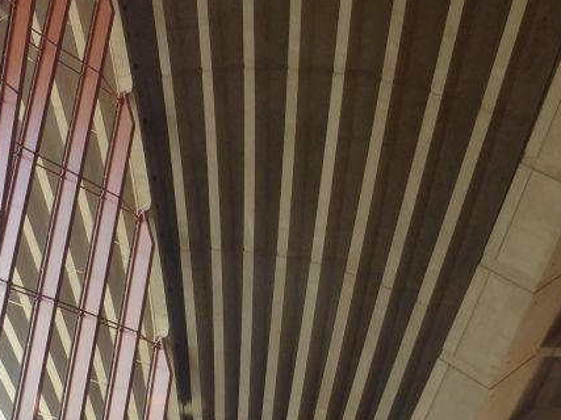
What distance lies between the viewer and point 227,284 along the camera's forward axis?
757 inches

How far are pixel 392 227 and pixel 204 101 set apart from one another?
4098 millimetres

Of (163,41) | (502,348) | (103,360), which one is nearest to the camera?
(502,348)

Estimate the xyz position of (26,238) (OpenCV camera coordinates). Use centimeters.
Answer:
(-549, 63, 2183)

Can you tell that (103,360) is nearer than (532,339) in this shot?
No

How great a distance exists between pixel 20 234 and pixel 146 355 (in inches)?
183

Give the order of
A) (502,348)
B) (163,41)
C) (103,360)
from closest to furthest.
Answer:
(502,348)
(163,41)
(103,360)

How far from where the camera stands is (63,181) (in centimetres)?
1929

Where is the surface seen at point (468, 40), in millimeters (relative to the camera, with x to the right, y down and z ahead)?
(2903, -2612, 15654)

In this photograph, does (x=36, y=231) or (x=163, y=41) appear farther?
(x=36, y=231)

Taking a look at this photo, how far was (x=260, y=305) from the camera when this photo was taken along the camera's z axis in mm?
18943

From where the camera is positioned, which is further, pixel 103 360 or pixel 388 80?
pixel 103 360

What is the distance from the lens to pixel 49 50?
18.5 metres

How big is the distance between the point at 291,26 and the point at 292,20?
0.35 ft

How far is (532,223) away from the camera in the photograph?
48.0ft

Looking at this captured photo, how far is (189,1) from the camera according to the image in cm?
1821

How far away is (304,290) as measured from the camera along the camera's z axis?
18107 mm

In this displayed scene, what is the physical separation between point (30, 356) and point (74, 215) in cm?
278

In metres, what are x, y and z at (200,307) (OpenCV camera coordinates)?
(-1.63, 2.00, 20.36)

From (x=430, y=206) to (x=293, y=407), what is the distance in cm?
454

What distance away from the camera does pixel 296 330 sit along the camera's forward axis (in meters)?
18.3

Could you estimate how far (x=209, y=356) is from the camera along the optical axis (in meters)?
20.5

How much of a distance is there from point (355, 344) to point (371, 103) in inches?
165
